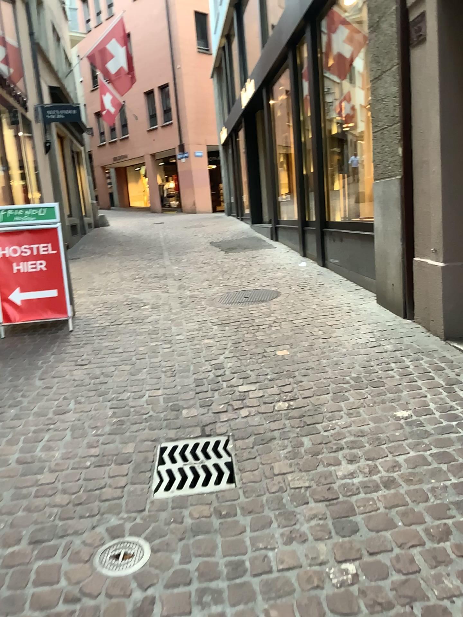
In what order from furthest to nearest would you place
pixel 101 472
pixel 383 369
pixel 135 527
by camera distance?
pixel 383 369
pixel 101 472
pixel 135 527

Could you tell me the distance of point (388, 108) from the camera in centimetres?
416

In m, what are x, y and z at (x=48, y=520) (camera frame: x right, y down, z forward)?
(-0.73, 0.88, 2.07)

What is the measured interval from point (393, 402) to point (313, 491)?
908 mm

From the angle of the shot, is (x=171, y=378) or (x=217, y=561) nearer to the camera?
(x=217, y=561)

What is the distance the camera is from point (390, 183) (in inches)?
170

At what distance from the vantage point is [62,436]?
279 centimetres

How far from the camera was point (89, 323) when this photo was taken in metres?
4.96

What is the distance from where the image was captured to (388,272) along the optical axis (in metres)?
4.41

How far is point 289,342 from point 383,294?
119cm

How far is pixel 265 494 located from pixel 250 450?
38cm

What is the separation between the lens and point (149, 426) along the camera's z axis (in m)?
2.85

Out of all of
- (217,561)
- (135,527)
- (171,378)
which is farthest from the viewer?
(171,378)

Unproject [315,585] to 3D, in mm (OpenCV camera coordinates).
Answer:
(270, 898, 1626)

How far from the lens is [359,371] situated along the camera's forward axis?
10.7 feet

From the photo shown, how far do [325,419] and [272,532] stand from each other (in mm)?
911

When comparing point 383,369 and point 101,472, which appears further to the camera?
point 383,369

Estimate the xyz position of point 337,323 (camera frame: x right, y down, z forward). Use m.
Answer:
(0.89, 0.18, 4.27)

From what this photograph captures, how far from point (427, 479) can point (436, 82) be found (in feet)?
8.37

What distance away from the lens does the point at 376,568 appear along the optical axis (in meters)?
1.67

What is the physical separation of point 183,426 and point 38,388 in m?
1.23

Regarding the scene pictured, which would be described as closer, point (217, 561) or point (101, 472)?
point (217, 561)

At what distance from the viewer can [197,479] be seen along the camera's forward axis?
2.31 metres
